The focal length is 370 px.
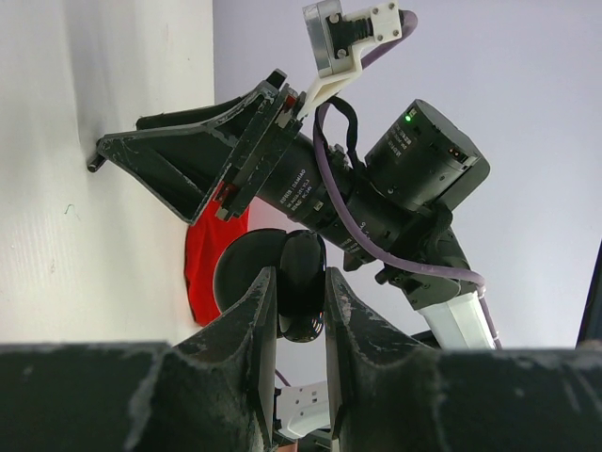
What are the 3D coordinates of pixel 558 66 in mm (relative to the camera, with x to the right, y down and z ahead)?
(526, -332, 759)

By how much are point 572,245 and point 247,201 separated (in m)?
0.903

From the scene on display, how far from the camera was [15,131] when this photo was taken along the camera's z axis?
18.0 centimetres

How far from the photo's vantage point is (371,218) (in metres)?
0.261

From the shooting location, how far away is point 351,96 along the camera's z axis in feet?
2.488

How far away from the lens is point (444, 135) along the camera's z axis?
0.724 feet

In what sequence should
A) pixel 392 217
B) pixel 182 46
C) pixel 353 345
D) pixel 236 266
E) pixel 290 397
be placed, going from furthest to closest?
1. pixel 290 397
2. pixel 182 46
3. pixel 392 217
4. pixel 236 266
5. pixel 353 345

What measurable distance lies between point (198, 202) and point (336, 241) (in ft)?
0.337

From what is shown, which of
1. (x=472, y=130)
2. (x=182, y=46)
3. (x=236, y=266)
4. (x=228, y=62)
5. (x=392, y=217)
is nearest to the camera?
(x=236, y=266)

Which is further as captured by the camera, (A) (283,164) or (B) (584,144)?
(B) (584,144)

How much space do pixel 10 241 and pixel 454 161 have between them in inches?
9.75

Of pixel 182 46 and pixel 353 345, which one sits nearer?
pixel 353 345

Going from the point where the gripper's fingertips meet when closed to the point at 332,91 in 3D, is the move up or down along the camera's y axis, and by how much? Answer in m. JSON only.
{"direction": "up", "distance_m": 0.100}

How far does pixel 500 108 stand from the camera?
0.774 meters

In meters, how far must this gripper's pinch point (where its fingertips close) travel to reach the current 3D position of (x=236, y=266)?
0.033

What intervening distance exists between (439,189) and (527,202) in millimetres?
712

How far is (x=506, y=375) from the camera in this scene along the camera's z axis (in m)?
0.033

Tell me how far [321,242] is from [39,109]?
17.3cm

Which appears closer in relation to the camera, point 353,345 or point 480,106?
point 353,345

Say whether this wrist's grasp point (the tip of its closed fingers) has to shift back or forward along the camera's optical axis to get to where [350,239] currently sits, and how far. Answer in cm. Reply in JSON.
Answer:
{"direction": "forward", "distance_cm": 12.1}

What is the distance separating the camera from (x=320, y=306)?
143 mm

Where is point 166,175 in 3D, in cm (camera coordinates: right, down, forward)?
(-9.2, -3.2, 23.8)

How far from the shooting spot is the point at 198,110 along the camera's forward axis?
0.921 feet

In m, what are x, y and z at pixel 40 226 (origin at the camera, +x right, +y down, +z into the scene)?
(-0.147, 0.001, 0.200)

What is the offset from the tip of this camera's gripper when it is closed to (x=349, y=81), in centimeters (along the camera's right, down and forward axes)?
(2.8, -10.5, 6.9)

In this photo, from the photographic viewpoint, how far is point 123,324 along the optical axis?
311mm

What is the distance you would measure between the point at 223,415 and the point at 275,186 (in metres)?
0.209
